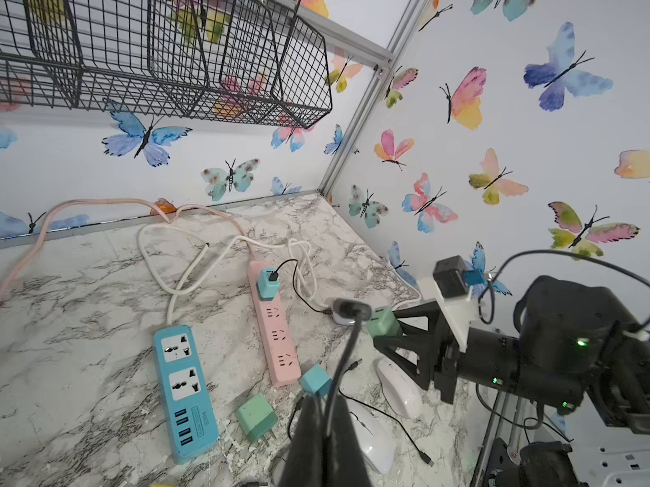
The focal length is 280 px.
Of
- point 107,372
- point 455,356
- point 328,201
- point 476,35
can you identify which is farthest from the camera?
point 328,201

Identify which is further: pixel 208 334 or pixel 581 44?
pixel 581 44

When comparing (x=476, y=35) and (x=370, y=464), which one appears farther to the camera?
(x=476, y=35)

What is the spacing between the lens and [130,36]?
0.354 m

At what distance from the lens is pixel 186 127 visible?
0.509 m

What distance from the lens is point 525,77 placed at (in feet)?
2.000

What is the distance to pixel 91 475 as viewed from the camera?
293 millimetres

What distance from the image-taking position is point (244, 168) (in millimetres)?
677

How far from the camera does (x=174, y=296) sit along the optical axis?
1.514 ft

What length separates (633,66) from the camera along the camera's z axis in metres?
0.514

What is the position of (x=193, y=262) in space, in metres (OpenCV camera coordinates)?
(-0.248, 0.034, 0.523)

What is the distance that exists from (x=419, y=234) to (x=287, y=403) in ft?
1.884

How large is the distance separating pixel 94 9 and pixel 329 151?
62.8 centimetres

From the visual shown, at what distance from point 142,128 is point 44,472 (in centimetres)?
44.0

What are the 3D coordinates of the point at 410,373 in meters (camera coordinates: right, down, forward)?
(0.094, 0.135, 0.313)

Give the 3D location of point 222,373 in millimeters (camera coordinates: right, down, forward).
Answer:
(-158, 187, 424)

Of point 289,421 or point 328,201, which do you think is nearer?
point 289,421

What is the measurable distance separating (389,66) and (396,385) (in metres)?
0.722

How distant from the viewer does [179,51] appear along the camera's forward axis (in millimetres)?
405

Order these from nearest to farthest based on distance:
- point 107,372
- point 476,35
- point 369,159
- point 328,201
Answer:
point 107,372 → point 476,35 → point 369,159 → point 328,201

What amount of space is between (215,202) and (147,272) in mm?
252

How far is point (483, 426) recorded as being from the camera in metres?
0.595

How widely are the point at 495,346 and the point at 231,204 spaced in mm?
609
